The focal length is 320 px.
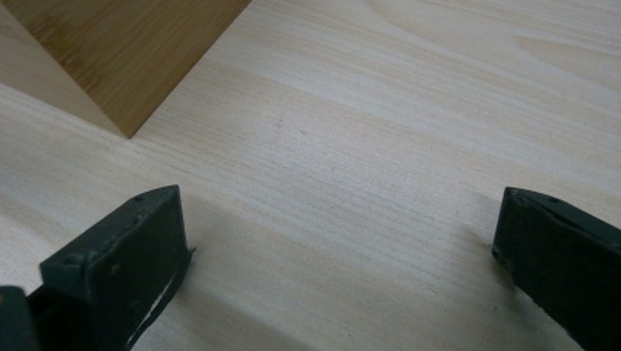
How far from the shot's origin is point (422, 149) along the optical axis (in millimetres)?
114

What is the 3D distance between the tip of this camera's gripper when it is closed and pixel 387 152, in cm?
2.4

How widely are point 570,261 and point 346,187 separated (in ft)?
0.201

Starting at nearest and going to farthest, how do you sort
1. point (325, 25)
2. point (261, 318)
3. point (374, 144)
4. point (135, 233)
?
point (135, 233), point (261, 318), point (374, 144), point (325, 25)

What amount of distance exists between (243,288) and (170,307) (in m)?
0.021

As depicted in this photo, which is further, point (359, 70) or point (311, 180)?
point (359, 70)

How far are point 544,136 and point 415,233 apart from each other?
6.4 cm

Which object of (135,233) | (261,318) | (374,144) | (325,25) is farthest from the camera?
(325,25)

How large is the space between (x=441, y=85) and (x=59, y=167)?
0.147m

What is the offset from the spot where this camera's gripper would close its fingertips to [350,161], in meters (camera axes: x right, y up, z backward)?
(0.006, 0.011, 0.000)

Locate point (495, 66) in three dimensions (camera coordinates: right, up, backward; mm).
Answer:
(78, 46, -133)

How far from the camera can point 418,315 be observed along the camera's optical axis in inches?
3.53

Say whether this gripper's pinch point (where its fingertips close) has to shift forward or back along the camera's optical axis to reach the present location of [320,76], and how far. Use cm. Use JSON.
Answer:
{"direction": "forward", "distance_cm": 1.8}

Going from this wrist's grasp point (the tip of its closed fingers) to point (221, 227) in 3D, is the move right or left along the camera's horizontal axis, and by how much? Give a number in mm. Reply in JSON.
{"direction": "left", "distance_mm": 37}

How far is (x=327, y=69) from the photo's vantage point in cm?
13.3

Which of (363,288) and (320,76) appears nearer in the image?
(363,288)

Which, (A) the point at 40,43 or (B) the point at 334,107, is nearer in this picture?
(A) the point at 40,43

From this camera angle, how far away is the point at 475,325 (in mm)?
88

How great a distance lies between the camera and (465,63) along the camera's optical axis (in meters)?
0.133

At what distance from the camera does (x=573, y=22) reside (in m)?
0.145

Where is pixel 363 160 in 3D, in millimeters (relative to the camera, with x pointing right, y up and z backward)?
(19, 5, -113)

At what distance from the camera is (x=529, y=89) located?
5.00 inches

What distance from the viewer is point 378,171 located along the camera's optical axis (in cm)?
11.0

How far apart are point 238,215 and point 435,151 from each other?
7.3 centimetres

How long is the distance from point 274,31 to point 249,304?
115 mm

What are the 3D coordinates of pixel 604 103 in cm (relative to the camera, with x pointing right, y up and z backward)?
(11.5, 2.8, -12.4)

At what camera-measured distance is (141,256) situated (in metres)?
0.065
